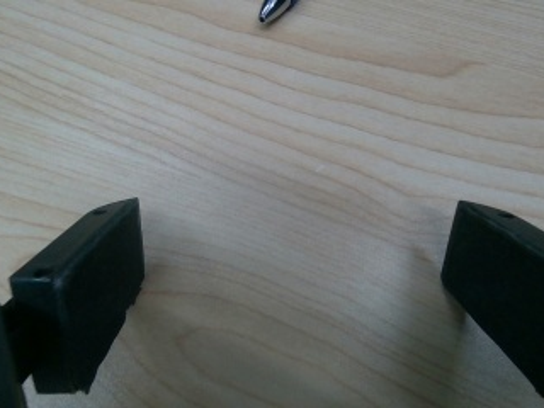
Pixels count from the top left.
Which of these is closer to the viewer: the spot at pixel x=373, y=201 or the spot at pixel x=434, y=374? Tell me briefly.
Going with the spot at pixel x=434, y=374.
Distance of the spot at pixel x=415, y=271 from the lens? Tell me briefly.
Its depth is about 10.3cm.
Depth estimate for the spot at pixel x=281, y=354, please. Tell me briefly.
Looks like 9.3cm.
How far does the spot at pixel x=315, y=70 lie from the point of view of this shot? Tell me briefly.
Close to 13.7cm.
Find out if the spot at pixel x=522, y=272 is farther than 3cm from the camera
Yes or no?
yes
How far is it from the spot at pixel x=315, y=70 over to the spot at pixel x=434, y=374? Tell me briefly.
Looks like 10.5cm.
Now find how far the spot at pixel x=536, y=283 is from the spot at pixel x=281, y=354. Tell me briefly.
roughly 5.7cm
